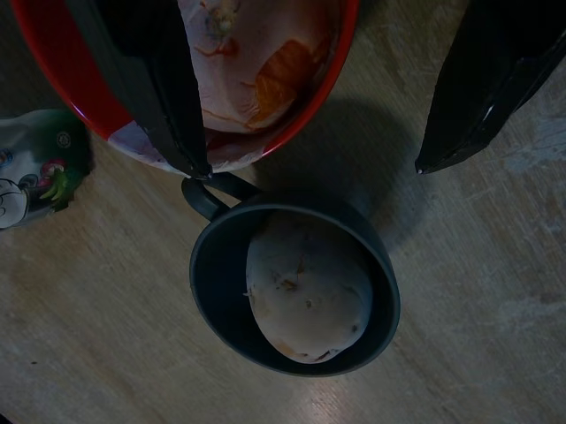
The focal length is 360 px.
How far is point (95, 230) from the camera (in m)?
0.277
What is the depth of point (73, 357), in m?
0.349
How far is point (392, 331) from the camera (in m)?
0.173
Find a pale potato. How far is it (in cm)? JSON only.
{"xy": [304, 295], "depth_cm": 17.4}
